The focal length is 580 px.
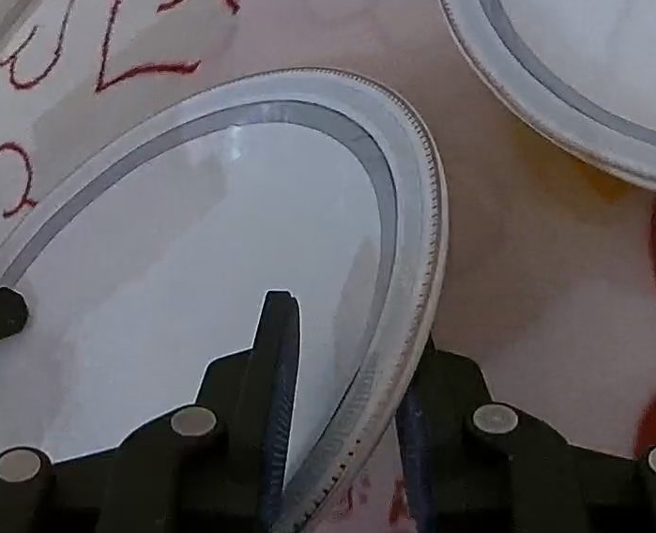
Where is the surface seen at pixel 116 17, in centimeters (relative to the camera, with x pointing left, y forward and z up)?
(11.9, 28.5, 13.4)

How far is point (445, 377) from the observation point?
0.313 feet

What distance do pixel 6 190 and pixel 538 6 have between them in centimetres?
29.2

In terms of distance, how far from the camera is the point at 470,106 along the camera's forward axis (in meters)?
0.180

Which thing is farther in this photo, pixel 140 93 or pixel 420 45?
pixel 140 93

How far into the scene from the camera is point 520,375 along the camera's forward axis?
152 millimetres

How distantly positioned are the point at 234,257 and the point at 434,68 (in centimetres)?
9.5

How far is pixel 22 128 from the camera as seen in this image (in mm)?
300

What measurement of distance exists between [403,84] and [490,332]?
0.300ft

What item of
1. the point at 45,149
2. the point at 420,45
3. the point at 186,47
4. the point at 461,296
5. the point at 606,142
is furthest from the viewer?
the point at 45,149

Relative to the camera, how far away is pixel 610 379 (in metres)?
0.140

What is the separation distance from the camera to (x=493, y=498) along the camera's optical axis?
0.235 feet

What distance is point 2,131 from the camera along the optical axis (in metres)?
0.311

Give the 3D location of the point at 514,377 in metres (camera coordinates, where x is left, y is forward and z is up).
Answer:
(-0.051, 0.153, -0.032)

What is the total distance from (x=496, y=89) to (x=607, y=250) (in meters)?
0.055

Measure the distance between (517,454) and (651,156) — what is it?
3.56 inches

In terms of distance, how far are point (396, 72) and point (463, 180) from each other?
0.051 m

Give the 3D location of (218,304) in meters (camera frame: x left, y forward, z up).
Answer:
(0.031, 0.163, -0.011)

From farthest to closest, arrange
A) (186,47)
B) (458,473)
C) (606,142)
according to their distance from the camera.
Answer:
(186,47), (606,142), (458,473)

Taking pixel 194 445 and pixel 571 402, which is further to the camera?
pixel 571 402

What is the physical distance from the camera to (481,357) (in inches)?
6.24

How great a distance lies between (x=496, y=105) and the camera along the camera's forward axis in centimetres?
17.5

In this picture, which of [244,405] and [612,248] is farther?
[612,248]
